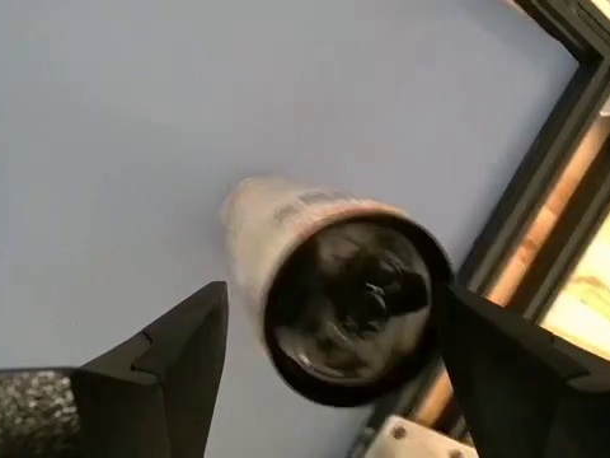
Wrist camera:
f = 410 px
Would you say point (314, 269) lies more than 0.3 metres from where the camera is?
no
